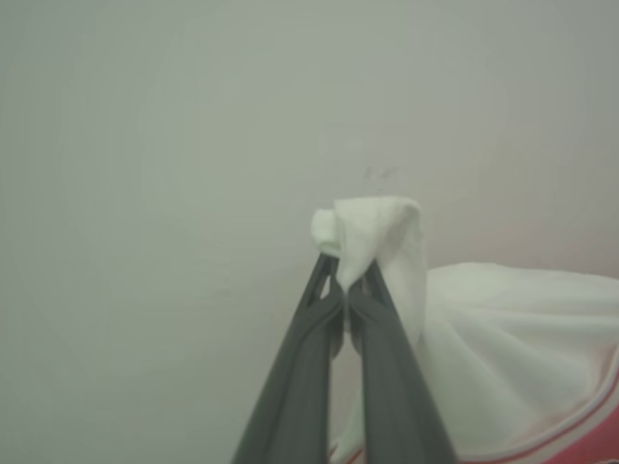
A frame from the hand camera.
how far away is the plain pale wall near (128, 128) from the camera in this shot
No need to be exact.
Around 10 inches.
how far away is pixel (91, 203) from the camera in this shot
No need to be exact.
Around 11 inches.
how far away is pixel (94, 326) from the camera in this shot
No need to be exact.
Around 12 inches.
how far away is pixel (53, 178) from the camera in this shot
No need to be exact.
Around 11 inches.
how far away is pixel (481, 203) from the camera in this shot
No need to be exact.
Around 10 inches.
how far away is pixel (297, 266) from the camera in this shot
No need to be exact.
Around 11 inches.
